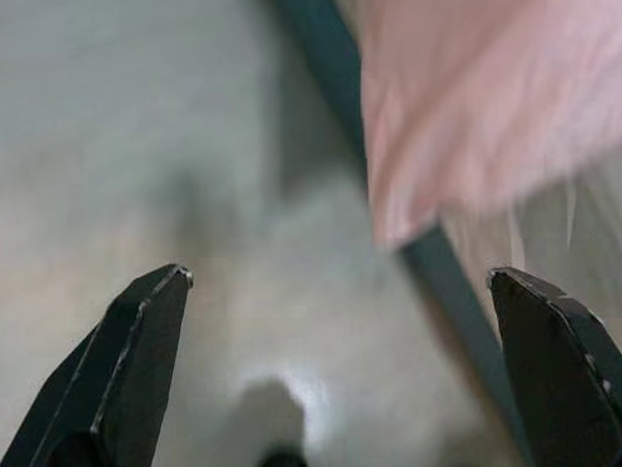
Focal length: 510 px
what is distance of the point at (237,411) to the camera About 0.642 m
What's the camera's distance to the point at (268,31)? About 0.813 m
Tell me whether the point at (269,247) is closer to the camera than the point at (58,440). No
